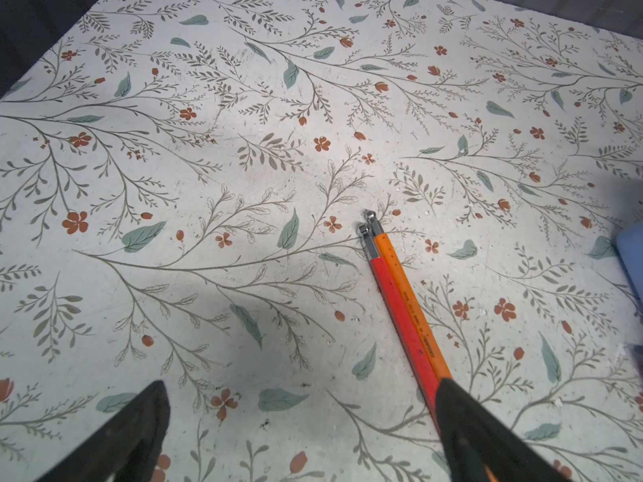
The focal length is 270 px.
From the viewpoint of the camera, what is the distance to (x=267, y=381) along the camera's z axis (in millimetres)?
172

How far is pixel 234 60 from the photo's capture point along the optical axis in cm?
28.3

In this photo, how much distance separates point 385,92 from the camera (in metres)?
0.298

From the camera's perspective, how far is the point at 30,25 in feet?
0.874

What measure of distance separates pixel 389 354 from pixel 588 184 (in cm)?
26.7

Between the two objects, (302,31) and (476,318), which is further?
(302,31)

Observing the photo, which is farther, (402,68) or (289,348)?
(402,68)

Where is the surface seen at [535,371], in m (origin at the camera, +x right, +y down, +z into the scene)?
(0.151, 0.087, 0.205)

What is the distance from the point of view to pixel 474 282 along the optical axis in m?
0.225

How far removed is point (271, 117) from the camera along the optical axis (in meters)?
0.260

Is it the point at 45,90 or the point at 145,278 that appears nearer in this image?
the point at 145,278

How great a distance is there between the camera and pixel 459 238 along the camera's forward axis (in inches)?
9.42

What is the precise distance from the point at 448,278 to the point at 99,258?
0.263m

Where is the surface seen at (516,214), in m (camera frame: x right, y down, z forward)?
(0.175, -0.022, 0.260)

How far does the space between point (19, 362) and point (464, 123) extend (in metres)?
0.409

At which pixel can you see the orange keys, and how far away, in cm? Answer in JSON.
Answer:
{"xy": [413, 309], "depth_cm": 19.6}

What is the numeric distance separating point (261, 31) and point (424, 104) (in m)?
0.201

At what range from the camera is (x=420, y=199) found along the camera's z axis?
0.249m
